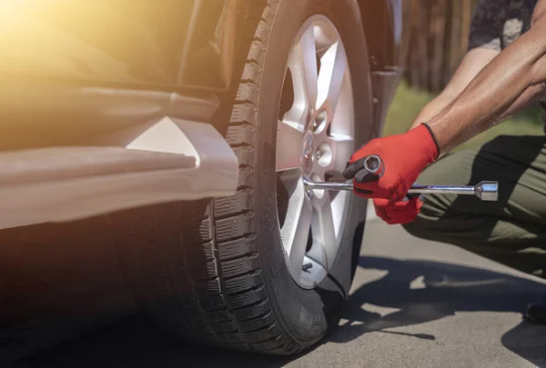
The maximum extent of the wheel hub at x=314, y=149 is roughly 45 cm.
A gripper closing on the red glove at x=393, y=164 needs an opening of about 9 cm.
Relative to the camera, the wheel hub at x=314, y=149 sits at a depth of 177 cm.
